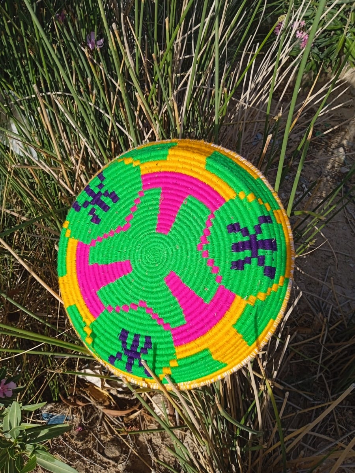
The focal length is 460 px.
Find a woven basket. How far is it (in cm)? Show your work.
Position in the image: (175, 262)
Edges: (146, 385), (205, 143)
Span in the image = √((205 − 146)² + (385 − 143)²) = 249 px
True span ≈ 34.0 cm
Depth = focal length × true span / span in the image = 460 × 34.0 / 249 = 62.8 cm
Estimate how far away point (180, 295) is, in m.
0.621
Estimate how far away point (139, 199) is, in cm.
65.2
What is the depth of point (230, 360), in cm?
60.2
